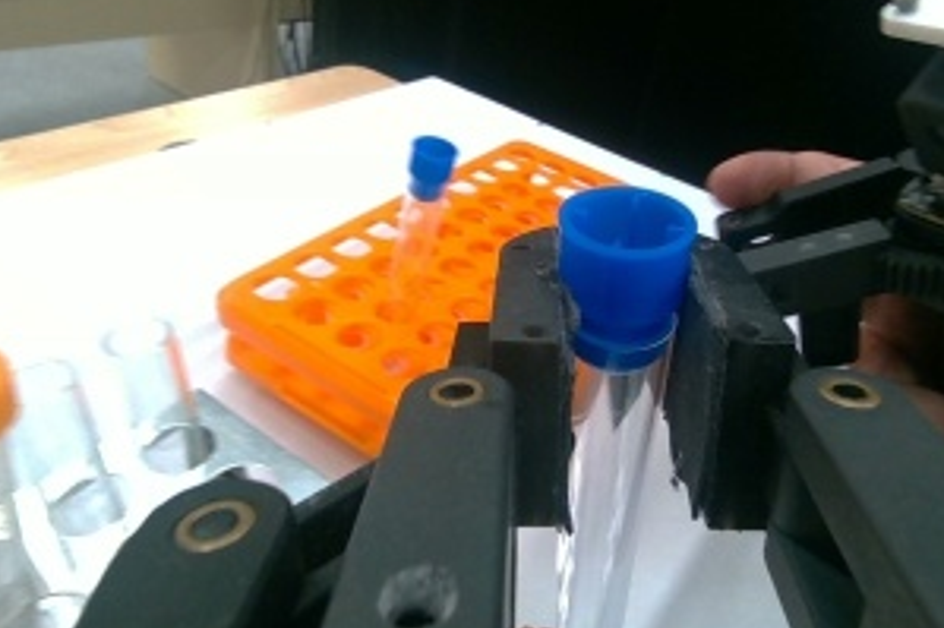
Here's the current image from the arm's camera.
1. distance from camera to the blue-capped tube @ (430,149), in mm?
238 mm.
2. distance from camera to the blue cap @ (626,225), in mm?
111 mm.
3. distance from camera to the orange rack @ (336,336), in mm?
266 mm.
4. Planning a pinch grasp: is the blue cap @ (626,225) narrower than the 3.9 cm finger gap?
Yes.
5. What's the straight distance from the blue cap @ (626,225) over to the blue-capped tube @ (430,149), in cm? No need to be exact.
14 cm.
